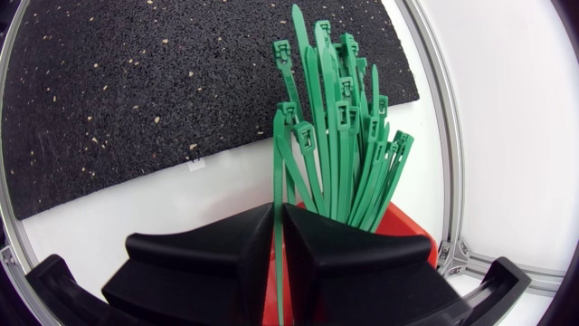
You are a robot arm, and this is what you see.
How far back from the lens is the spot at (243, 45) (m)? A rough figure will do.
0.17 metres

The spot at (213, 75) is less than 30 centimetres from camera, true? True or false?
true

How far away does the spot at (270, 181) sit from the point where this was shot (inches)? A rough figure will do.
7 inches

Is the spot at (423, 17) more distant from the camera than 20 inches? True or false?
false

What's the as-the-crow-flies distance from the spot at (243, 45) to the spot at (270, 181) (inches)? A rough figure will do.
5 inches

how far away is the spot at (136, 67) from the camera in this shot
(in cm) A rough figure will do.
13 centimetres

